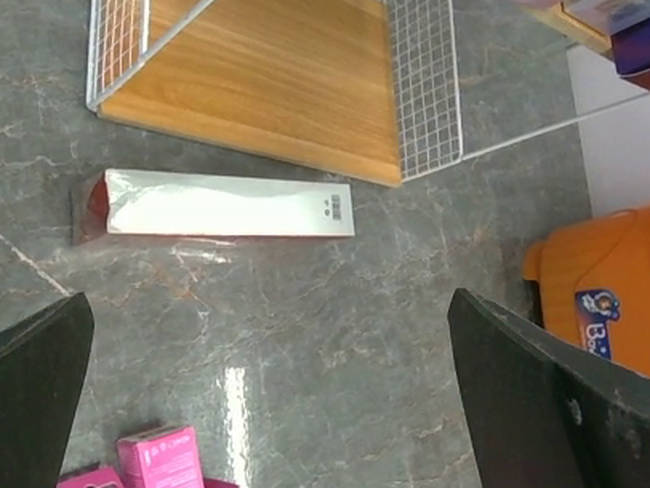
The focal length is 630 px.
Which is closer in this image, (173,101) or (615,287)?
(173,101)

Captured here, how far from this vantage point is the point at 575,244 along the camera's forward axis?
0.68m

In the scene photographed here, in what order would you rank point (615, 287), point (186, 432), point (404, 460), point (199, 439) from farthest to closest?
point (615, 287), point (404, 460), point (199, 439), point (186, 432)

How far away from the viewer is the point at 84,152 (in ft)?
1.30

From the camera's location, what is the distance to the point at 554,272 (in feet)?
2.25

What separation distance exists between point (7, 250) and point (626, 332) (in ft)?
1.78

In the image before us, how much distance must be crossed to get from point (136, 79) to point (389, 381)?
323mm

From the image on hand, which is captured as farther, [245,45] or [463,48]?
[463,48]

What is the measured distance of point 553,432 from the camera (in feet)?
0.32

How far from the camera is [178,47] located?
17.50 inches

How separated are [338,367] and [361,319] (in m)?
0.05

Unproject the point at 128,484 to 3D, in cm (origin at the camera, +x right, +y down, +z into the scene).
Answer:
(-11.6, 14.2, 36.4)

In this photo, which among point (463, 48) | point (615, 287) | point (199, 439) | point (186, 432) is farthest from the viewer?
point (463, 48)

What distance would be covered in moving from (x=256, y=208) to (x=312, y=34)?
211mm

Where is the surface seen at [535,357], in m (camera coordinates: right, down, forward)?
(0.034, 0.018, 0.105)

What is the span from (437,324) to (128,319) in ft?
1.02

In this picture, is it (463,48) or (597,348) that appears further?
(463,48)

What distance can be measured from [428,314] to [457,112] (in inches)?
7.35

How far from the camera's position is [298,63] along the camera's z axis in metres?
0.53

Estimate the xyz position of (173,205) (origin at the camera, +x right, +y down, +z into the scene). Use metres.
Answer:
(-0.090, -0.023, 0.368)

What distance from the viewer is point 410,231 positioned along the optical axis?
0.60 m

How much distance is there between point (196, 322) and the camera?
43.1 centimetres

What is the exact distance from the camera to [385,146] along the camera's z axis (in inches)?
22.81
